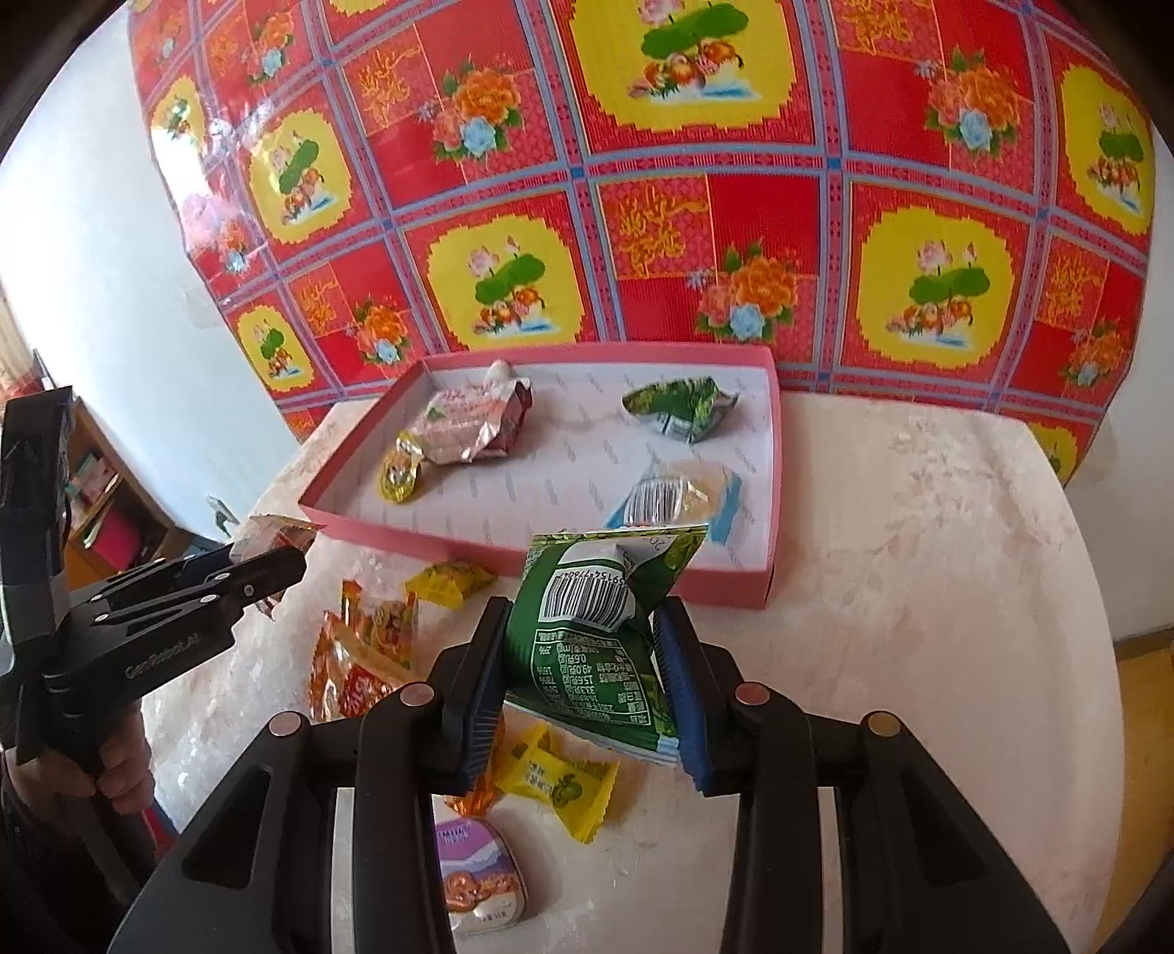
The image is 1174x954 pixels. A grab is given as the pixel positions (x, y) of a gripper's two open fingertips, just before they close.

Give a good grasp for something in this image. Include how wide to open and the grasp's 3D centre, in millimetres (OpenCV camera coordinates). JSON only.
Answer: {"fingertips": [[618, 420], [752, 420]], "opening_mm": 81, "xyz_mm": [56, -43, 260]}

